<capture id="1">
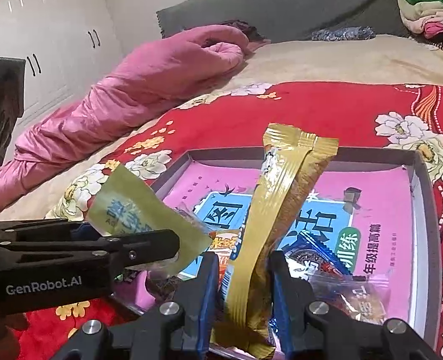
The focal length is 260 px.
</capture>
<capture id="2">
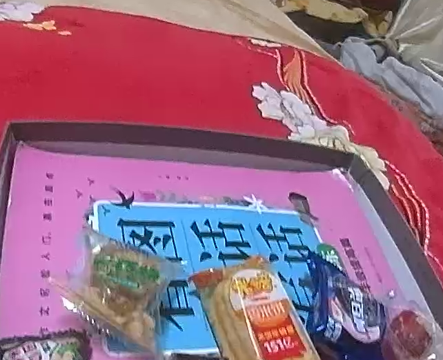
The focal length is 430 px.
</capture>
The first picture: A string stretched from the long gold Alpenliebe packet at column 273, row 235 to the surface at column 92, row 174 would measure 0.432 m.
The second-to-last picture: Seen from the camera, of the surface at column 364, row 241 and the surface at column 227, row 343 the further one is the surface at column 364, row 241.
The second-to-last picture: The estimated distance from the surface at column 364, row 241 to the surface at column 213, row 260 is 0.141 m.
